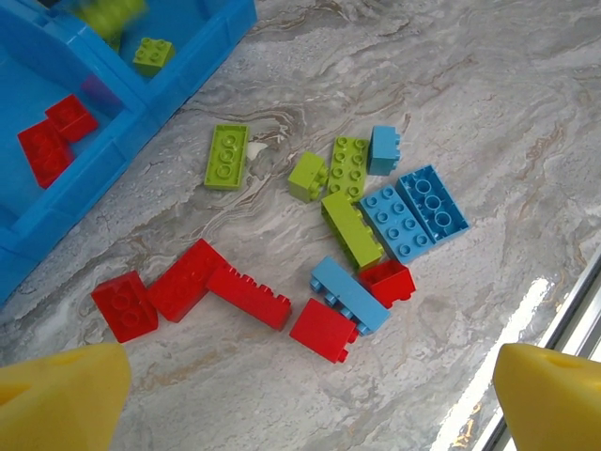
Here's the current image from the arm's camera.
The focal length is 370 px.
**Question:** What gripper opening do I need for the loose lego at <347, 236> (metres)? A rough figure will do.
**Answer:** Around 0.02 metres.

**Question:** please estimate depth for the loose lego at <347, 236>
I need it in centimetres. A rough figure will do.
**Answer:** Around 29 centimetres.

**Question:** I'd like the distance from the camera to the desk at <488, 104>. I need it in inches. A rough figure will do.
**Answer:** Around 14 inches.

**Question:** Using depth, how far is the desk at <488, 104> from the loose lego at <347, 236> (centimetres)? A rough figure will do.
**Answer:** Around 21 centimetres.

